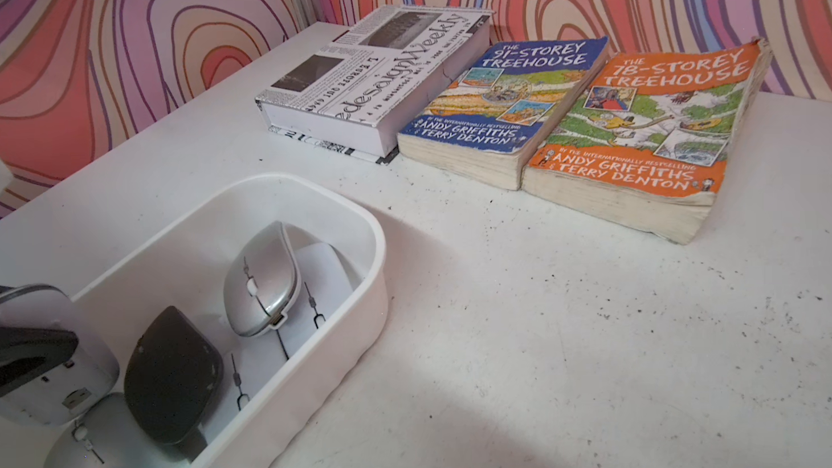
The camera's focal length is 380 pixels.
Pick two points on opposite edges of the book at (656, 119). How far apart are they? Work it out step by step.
True size ~ 13.5 cm
Edge pixels: (583, 91), (730, 149)
Size in pixels = sqrt((730 - 583)**2 + (149 - 91)**2) = 158 px
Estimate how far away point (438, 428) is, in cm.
22.6
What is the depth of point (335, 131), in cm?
40.6
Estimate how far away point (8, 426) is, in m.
0.233
